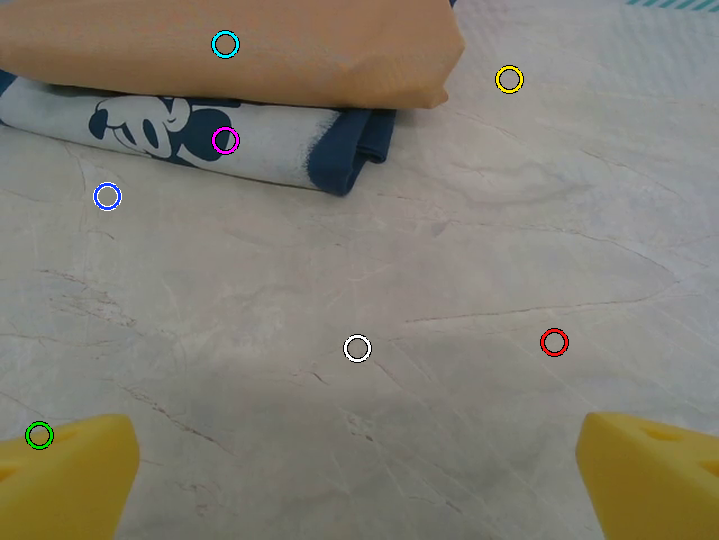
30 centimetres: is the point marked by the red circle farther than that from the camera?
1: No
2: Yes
1
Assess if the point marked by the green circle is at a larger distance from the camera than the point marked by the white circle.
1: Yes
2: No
2
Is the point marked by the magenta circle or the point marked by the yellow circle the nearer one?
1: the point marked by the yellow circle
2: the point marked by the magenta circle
2
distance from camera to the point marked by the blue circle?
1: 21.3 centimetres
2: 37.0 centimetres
1
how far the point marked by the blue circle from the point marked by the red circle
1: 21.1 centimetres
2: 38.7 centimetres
1
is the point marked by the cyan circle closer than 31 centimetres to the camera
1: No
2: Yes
2
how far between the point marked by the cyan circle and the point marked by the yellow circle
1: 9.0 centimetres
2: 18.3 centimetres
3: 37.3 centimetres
2
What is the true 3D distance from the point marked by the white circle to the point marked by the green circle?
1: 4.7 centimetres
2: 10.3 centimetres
2
